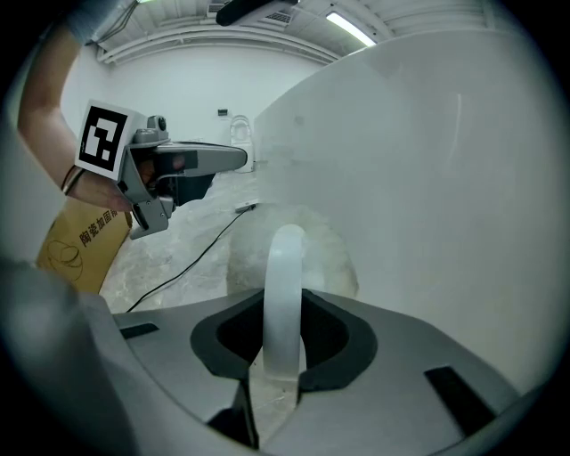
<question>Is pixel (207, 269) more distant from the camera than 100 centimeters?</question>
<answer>no</answer>
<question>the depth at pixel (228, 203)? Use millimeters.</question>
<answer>approximately 1009 millimeters</answer>
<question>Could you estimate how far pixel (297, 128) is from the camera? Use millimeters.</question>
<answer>approximately 300 millimeters</answer>
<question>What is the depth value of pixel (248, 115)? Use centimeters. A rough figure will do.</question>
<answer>approximately 216 centimeters</answer>
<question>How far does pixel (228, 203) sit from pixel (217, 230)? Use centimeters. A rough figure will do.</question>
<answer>approximately 37 centimeters</answer>
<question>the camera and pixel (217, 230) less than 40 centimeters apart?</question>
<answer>no</answer>
